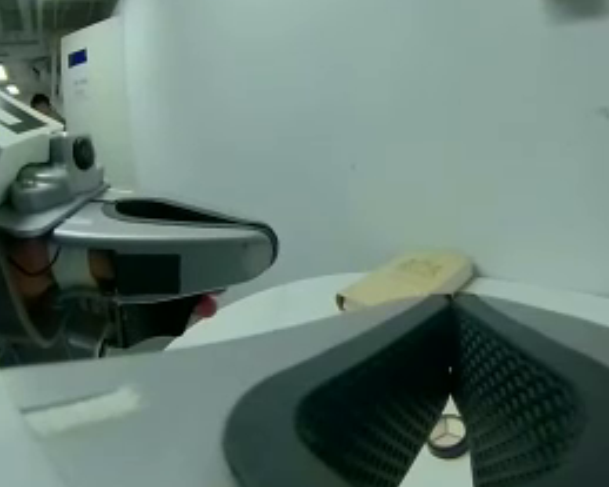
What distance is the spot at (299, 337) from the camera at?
Approx. 4 in
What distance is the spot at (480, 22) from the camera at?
Approx. 18 in
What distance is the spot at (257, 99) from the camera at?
Approx. 44 in
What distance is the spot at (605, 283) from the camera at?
Approx. 18 in
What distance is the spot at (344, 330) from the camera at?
Approx. 4 in
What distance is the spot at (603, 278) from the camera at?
Approx. 18 in
